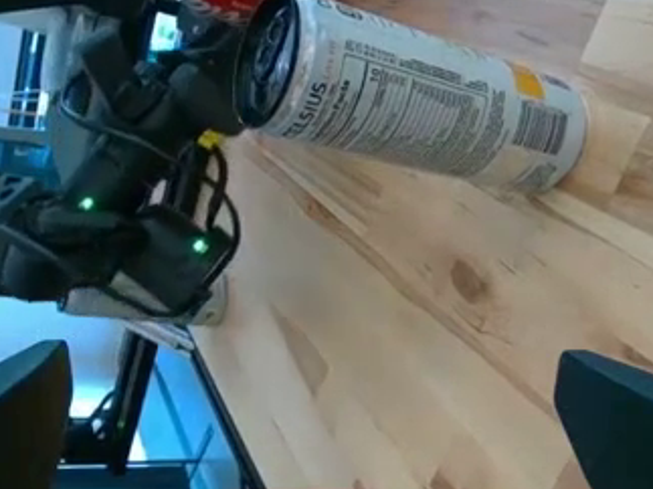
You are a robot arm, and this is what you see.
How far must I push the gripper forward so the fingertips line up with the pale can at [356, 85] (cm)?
Approx. 16.1cm
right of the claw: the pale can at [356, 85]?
Yes
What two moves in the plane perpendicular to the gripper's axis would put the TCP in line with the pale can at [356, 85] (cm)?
2.4cm to the right / 3.1cm up
